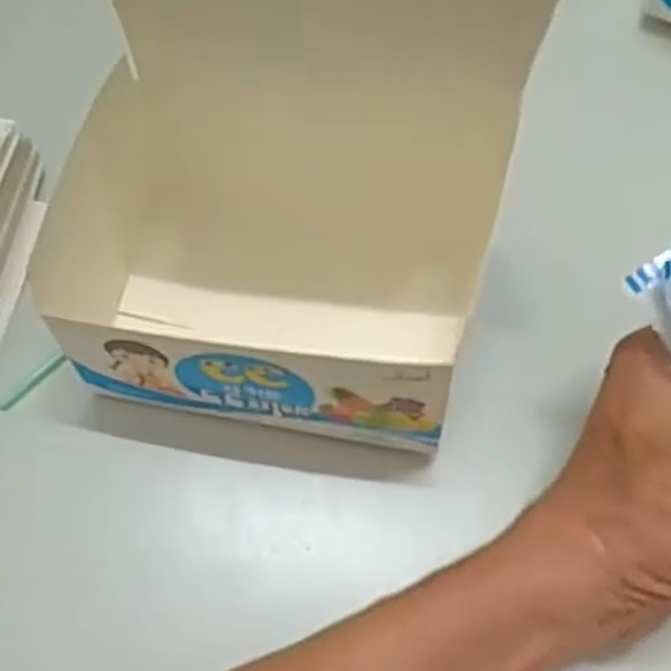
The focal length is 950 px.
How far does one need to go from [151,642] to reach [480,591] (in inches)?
9.38

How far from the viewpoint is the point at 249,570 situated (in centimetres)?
52.4

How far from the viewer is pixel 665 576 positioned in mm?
289

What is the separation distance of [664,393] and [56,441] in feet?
0.841

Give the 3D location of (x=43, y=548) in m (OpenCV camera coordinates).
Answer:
(-0.132, 0.096, 0.415)

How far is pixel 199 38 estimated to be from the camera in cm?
33.3

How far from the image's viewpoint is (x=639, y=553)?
0.942 ft

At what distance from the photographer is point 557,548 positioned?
299 millimetres

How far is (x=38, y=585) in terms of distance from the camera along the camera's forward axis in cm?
41.4

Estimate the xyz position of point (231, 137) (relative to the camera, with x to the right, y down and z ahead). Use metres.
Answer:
(-0.042, -0.078, 0.376)

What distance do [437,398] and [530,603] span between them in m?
0.072

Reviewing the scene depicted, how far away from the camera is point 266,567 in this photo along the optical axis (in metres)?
0.533

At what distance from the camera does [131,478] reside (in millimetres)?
462

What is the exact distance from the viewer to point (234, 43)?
0.336m

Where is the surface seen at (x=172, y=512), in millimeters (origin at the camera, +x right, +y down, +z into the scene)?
(-85, 92, 484)
